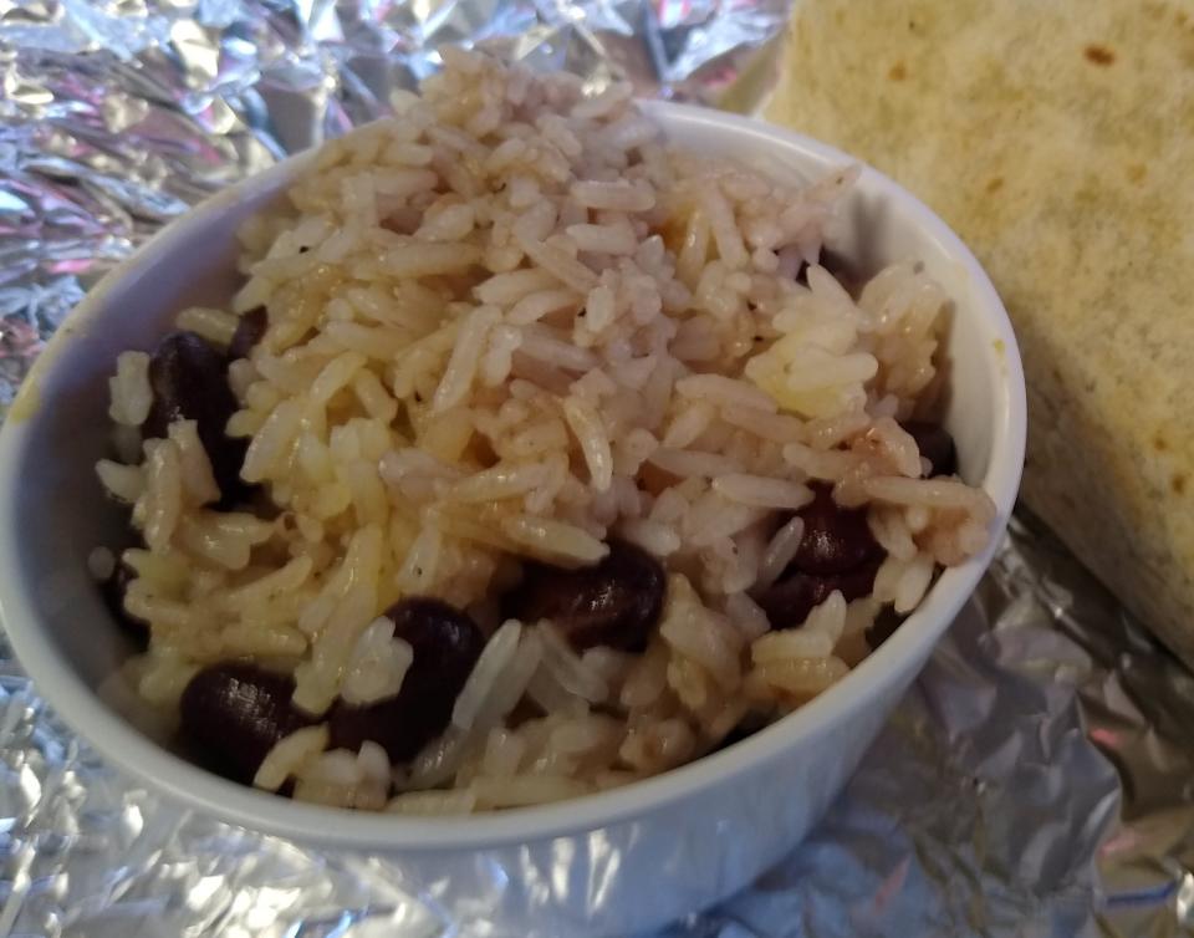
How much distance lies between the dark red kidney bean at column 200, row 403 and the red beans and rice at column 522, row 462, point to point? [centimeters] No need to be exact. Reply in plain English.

roughly 3 centimeters

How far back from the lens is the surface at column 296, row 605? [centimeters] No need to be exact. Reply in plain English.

I'd say 14 centimeters.

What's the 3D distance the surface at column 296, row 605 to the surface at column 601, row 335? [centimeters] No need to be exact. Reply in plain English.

Estimated: 3 centimeters.

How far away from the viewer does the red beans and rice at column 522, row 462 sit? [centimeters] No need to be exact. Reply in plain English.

Depth: 13 centimeters.

